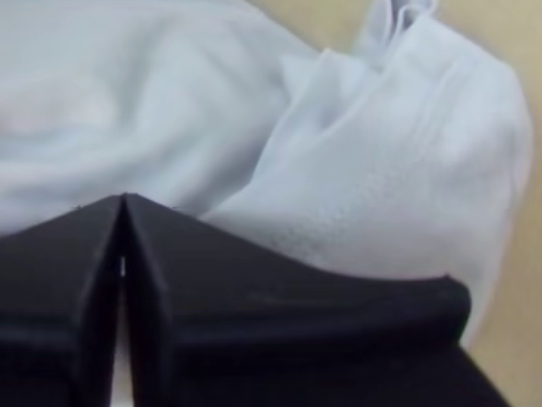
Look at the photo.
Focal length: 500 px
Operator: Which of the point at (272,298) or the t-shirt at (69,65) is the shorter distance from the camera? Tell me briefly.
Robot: The closer one is the point at (272,298).
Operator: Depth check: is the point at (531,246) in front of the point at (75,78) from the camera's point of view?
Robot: Nope.
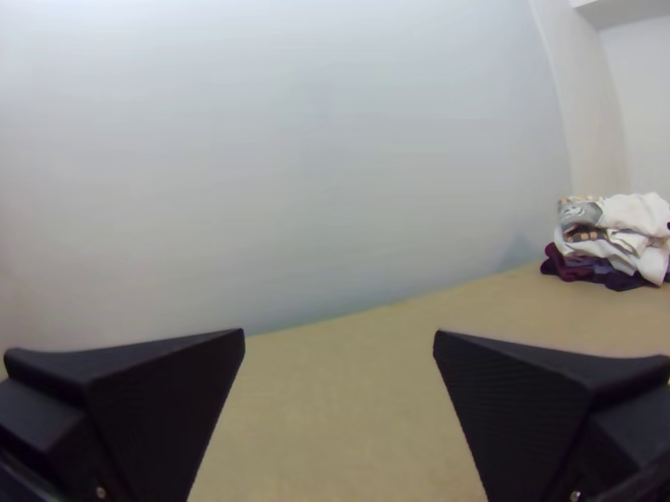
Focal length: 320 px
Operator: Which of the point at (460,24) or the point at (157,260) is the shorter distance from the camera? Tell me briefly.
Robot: The closer one is the point at (157,260).
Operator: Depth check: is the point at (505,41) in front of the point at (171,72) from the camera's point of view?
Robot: Nope.
